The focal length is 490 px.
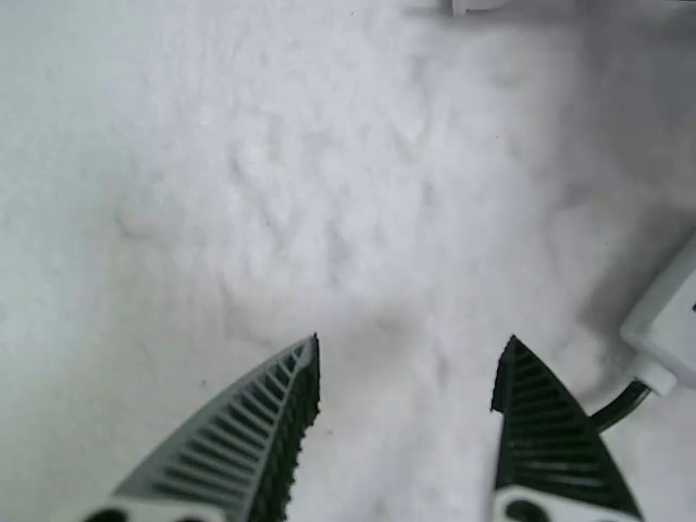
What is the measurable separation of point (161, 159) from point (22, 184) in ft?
0.205

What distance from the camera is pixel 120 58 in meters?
0.201

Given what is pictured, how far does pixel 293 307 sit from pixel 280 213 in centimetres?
3.4

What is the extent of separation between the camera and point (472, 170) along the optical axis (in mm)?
167

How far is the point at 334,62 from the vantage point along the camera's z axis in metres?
0.182

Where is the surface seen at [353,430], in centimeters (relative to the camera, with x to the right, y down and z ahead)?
(0.2, 5.5, 16.2)

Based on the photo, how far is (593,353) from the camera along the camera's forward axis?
151 mm

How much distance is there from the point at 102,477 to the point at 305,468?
7.5cm

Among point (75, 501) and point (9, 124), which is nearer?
point (75, 501)

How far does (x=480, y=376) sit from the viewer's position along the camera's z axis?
157mm

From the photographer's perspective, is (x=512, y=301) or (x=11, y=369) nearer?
(x=512, y=301)

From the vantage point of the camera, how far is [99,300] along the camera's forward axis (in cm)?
18.7

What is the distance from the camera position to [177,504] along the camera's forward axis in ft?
0.249

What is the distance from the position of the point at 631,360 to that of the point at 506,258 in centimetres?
4.7

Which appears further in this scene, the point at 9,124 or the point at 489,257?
the point at 9,124

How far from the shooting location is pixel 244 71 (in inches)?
7.45

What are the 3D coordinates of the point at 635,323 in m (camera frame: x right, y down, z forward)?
(0.081, 0.017, 0.139)

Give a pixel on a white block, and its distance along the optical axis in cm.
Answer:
(666, 326), 13.2 cm
